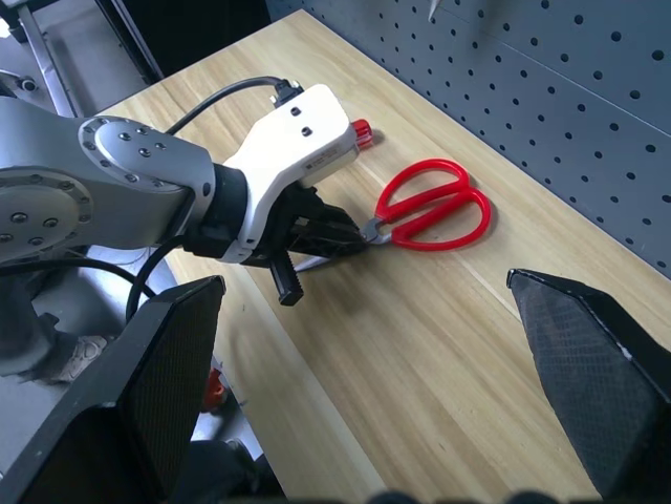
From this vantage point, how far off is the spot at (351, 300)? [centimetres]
31.2 centimetres

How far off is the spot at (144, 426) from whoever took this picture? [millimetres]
64 millimetres

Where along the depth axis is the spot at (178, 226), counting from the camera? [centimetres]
22.4 centimetres

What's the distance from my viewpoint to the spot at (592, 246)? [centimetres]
30.2 centimetres

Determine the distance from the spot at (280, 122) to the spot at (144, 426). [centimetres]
20.4 centimetres

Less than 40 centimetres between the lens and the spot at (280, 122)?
yes

